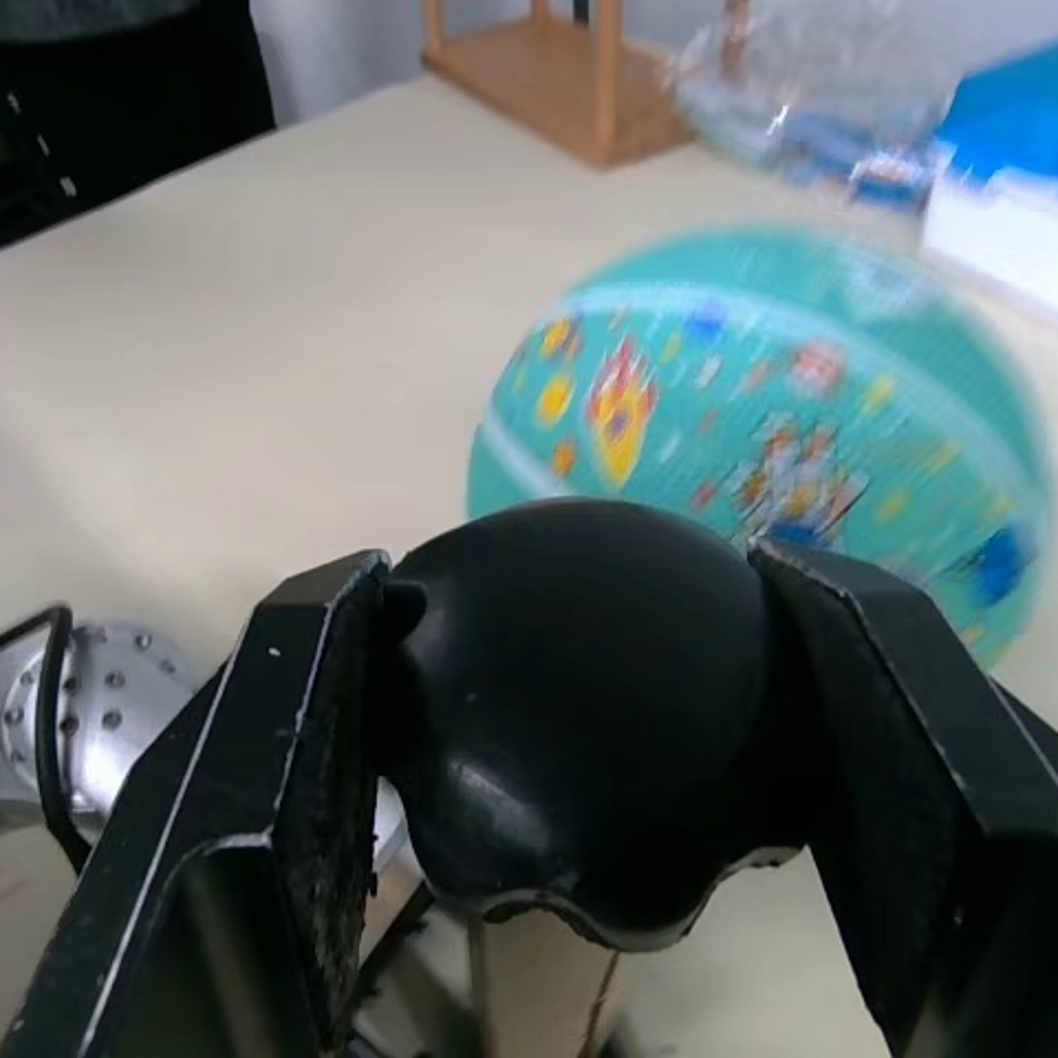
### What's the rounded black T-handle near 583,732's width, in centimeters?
Somewhere near 3.9 cm.

